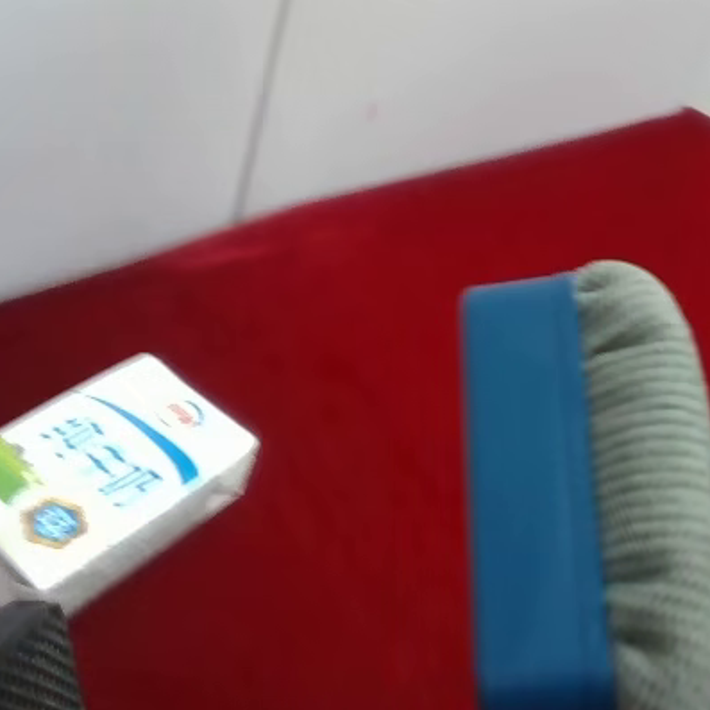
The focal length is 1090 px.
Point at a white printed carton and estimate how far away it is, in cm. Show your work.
Location: (59, 503)
Endpoints: (36, 410), (143, 562)
Size in pixels = √((143 - 36)² + (562 - 410)²) = 186 px
Physical size ≈ 7.2 cm
Distance from the camera = focal length × physical size / size in pixels = 1090 × 7.2 / 186 = 42.2 cm
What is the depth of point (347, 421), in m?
0.539
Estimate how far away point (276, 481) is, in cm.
50.0
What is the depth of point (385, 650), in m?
0.464
